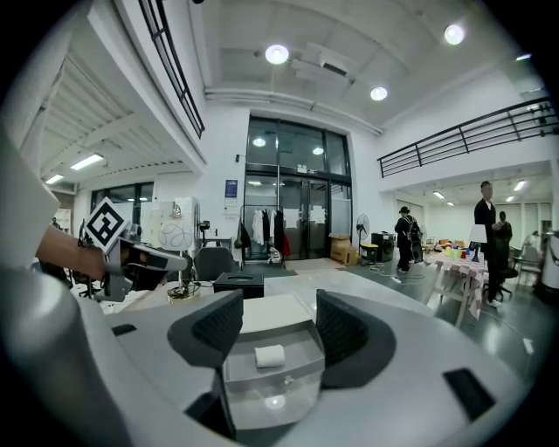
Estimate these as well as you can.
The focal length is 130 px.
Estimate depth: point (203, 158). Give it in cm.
265.2 cm.
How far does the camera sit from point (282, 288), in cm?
Roughly 63.7 cm from the viewpoint.
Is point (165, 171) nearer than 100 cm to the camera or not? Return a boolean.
false
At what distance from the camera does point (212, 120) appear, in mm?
The camera is 2816 mm from point (212, 120).
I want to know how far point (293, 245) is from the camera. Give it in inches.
145.3 in.
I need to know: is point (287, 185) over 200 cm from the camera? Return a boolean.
true
